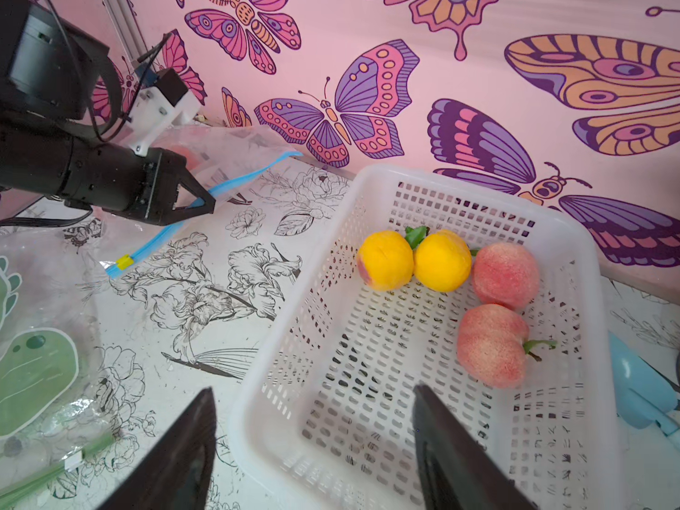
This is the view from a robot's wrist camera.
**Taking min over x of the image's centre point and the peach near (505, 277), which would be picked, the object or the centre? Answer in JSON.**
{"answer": "the centre"}

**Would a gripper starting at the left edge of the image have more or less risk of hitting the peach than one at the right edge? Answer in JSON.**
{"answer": "less"}

